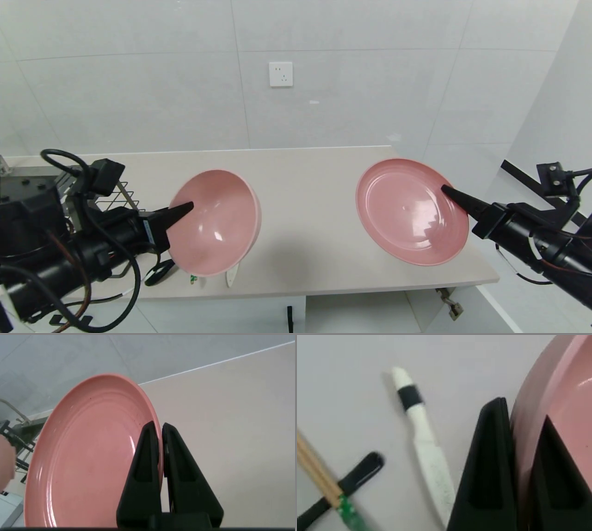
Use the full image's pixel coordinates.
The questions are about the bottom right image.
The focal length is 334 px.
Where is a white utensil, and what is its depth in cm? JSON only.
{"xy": [425, 456], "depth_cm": 34.2}
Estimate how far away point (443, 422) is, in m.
0.38
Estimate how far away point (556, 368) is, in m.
0.09
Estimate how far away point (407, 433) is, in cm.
36.0
